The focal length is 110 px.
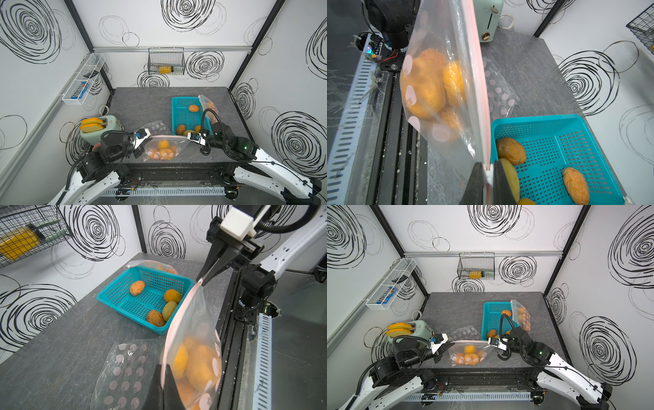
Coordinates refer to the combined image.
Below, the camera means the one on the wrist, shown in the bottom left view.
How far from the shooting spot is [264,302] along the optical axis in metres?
0.474

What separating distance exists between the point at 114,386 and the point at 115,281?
0.395 metres

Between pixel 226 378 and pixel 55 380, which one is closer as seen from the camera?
pixel 226 378

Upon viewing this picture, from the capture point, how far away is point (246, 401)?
295 millimetres

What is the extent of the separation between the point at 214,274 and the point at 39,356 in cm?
68.5

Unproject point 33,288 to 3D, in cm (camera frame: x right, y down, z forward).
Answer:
(-55.4, -8.0, 48.8)

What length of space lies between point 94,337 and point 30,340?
31.1 centimetres

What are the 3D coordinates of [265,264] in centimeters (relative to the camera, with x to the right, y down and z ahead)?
(33.2, -13.5, 36.9)

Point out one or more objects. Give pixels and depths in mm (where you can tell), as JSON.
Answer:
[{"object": "zipper bag", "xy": [194, 311]}, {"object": "tabletop", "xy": [70, 347], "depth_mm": 465}, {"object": "basket", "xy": [117, 288], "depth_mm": 548}]

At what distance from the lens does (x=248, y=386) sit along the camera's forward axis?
314 mm

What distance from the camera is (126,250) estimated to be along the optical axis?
83.2 cm

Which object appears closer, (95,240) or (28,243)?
(28,243)

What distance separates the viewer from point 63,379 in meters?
0.390

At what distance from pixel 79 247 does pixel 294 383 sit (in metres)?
0.958

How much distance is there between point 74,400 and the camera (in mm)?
346

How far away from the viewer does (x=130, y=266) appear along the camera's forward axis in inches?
22.79

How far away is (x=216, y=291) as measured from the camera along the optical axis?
0.554m

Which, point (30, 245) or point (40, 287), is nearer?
point (30, 245)
